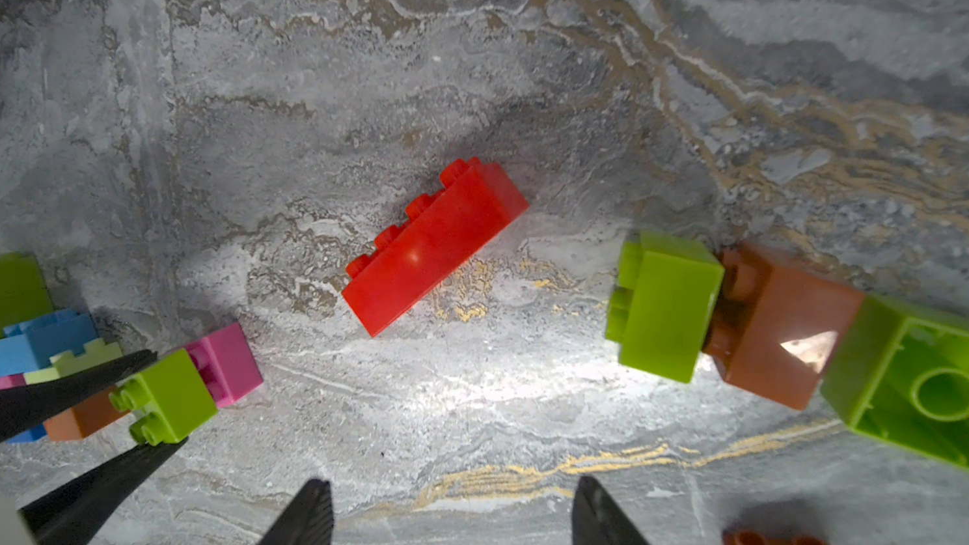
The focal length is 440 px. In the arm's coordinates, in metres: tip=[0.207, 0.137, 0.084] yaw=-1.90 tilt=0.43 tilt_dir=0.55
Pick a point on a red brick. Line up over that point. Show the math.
Red brick: pixel (433, 245)
Where the gripper would land: (525, 358)
Gap right in the picture ≈ -0.025 m
Gap up in the picture ≈ 0.044 m
Picture right, in the arm's axes = (cos(yaw), sin(yaw)) = (cos(-1.90), sin(-1.90)) = (-0.323, -0.946)
Picture up, in the arm's axes = (-sin(yaw), cos(yaw)) = (0.946, -0.323)
Move = gap right × picture right + gap up × picture up = -0.025 × (-0.323, -0.946) + 0.044 × (0.946, -0.323) = (0.050, 0.009) m
Goal = tip + move = (0.207, 0.137) + (0.050, 0.009) = (0.257, 0.146) m
Length of the move = √(0.050² + 0.009²) = 0.051 m
Already lined up (within 0.02 m)? 0.051 ≥ 0.02, so no
